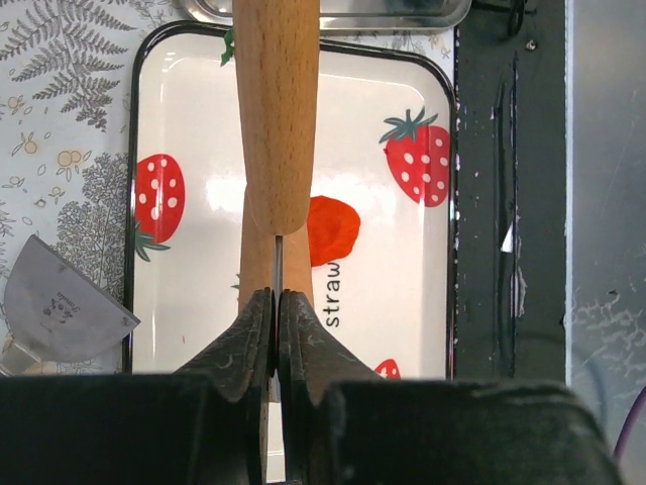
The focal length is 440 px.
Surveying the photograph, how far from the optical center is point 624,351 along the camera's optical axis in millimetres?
457

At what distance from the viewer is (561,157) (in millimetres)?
436

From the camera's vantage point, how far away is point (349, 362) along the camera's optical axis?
8.5 cm

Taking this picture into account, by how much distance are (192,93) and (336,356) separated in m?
0.299

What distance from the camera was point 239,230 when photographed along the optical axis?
34.1cm

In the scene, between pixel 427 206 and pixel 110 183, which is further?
pixel 427 206

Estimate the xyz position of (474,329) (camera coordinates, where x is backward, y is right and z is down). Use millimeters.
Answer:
(-406, 138, 80)

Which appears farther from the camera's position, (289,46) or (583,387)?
(583,387)

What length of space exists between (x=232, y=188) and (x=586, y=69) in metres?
0.372

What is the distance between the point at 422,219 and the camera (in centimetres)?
39.2

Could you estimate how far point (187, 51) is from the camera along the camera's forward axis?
327mm

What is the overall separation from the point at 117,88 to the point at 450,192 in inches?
11.44

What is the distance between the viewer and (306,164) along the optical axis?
0.455 feet

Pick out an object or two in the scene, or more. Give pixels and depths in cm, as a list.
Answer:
- scraper (61, 308): 28.3 cm
- dough (333, 227): 35.7 cm
- tray (192, 121): 33.0 cm
- roller (278, 101): 11.8 cm

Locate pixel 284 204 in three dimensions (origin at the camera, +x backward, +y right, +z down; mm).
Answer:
(-145, -13, -13)

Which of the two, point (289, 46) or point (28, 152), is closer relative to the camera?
point (289, 46)

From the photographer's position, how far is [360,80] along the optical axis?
1.233 ft

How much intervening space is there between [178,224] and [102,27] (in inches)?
6.24
